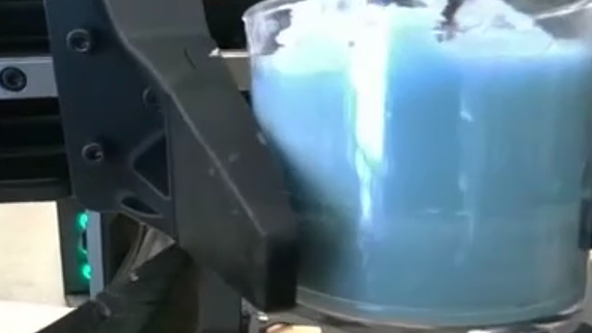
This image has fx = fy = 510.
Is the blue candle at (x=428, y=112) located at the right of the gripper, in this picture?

yes

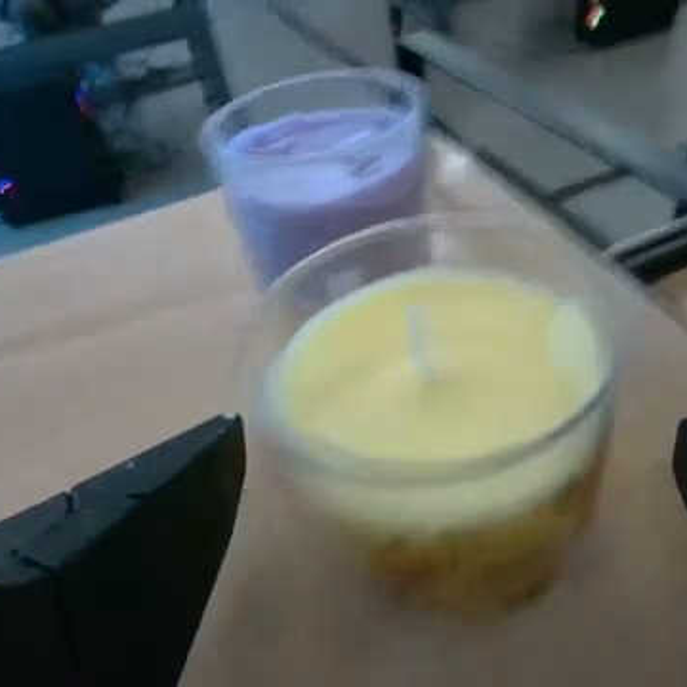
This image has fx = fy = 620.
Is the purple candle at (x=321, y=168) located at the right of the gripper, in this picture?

no

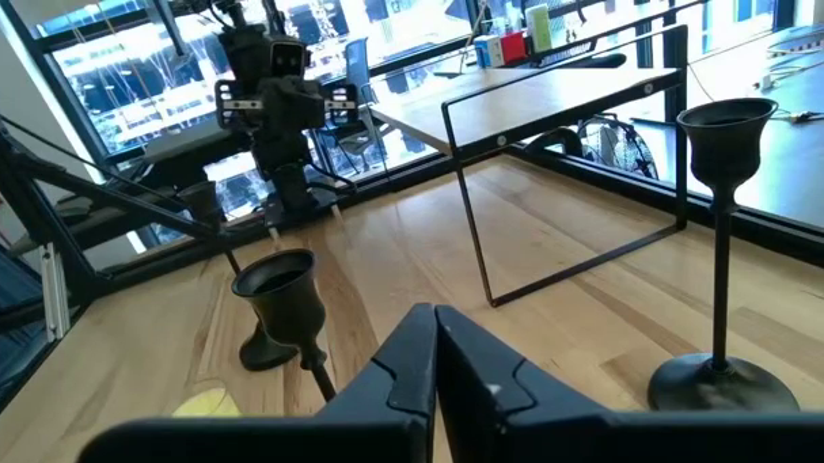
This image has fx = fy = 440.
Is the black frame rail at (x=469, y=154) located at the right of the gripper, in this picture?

yes

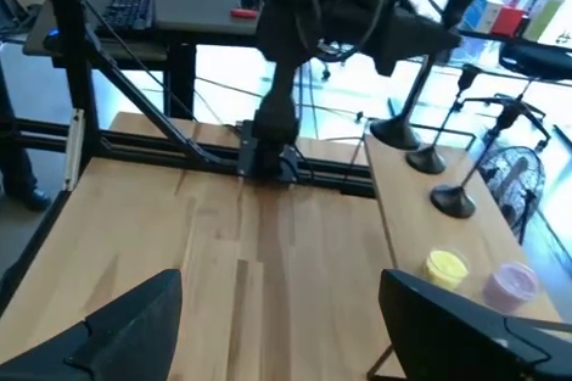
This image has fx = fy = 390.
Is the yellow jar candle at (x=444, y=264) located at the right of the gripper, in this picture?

yes

